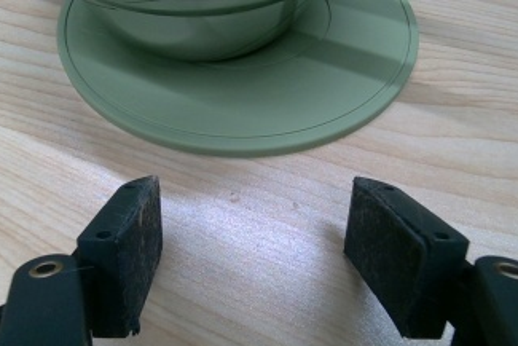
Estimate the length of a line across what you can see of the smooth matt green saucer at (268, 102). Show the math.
Physical span ≈ 13.7 cm
Edges: (69, 78), (407, 78)
Span in the image = 407 − 69 = 338 px
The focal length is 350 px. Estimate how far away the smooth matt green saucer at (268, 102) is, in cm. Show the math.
Distance = focal length × physical span ÷ span in the image = 350 × 13.7 ÷ 338 = 14.2 cm
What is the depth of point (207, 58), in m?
0.137
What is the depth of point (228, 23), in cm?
11.5
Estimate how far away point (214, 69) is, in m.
0.139
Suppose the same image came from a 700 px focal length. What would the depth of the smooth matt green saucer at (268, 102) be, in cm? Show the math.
Distance = focal length × physical span ÷ span in the image = 700 × 13.7 ÷ 338 = 28.4 cm
